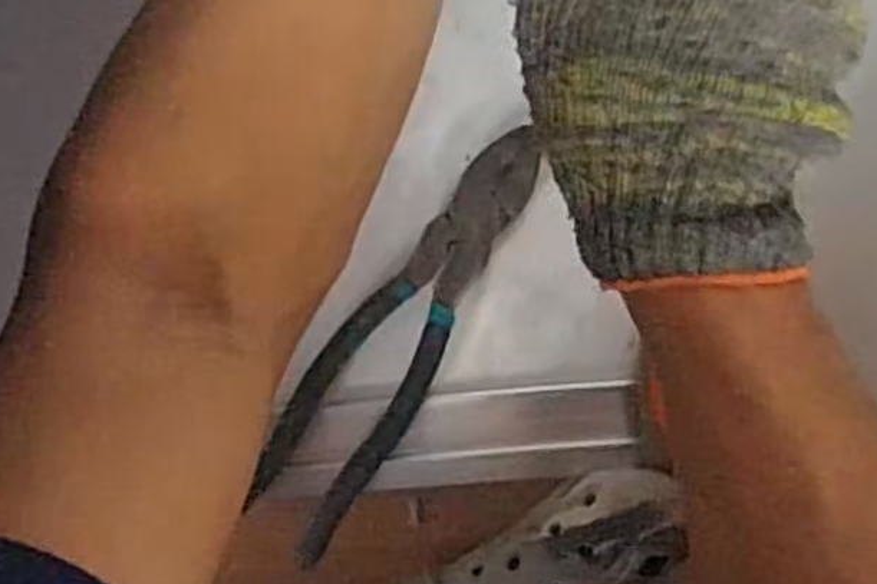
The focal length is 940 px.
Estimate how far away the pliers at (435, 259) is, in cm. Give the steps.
Edges: (506, 133), (251, 504)
Physical size parallel to the image plane ≈ 22.2 cm
Size in pixels = √((506 - 251)² + (504 - 133)²) = 450 px
Distance = focal length · physical size / size in pixels = 940 · 22.2 / 450 = 46.4 cm
